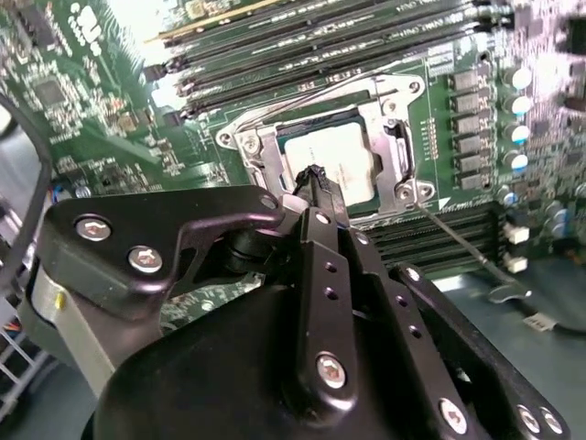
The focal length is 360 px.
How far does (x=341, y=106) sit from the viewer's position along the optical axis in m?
0.174

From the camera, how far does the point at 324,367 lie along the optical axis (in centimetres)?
6.5

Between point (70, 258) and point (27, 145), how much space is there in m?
0.180

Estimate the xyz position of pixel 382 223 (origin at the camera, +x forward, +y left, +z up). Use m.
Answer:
(0.206, -0.051, -0.003)

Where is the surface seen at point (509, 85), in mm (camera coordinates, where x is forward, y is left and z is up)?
(168, -102, 61)

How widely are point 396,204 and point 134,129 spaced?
0.465 feet

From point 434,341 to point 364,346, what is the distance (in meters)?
0.036

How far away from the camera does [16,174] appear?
213 mm

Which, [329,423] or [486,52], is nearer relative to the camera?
[329,423]

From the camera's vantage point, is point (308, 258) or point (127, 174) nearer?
point (308, 258)

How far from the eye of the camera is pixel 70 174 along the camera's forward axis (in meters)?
0.196

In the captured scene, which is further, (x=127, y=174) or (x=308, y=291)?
(x=127, y=174)

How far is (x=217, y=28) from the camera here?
15.6 centimetres

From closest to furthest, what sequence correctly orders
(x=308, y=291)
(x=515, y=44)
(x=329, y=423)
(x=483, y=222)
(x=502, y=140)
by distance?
(x=329, y=423) < (x=308, y=291) < (x=515, y=44) < (x=502, y=140) < (x=483, y=222)

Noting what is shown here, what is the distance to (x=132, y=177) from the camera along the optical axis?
197 millimetres

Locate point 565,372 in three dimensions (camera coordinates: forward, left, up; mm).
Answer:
(162, -124, -70)

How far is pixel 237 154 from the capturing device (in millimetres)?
189

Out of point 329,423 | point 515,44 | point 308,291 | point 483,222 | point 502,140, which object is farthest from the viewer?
point 483,222

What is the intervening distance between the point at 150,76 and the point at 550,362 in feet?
0.730

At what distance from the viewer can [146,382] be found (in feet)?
0.183

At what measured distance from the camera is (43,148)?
177 millimetres

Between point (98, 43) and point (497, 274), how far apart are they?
0.801 ft

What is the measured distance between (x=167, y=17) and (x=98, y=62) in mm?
40
